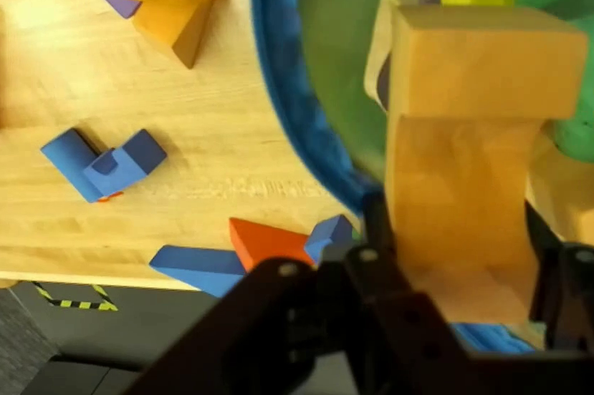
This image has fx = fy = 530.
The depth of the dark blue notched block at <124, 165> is 518mm.
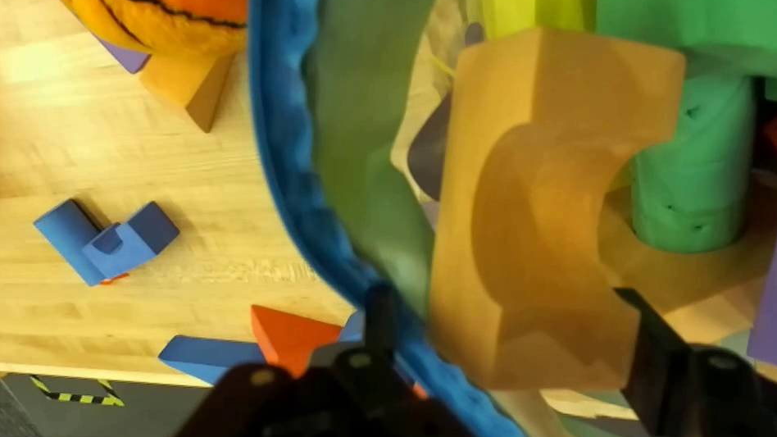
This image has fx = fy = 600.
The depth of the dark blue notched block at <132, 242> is 510mm.
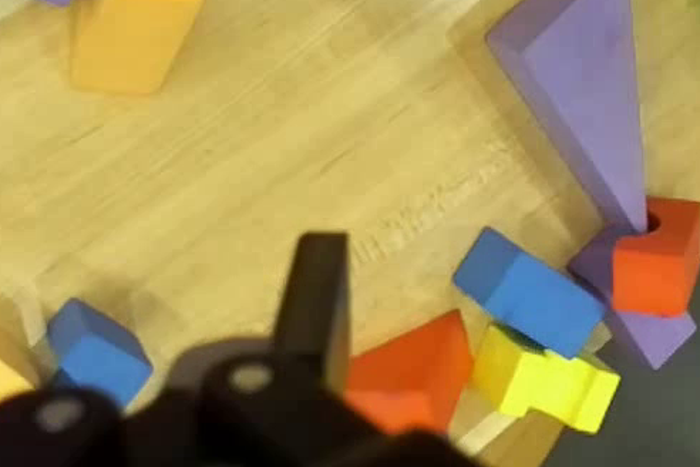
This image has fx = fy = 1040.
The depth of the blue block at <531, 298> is 540mm.
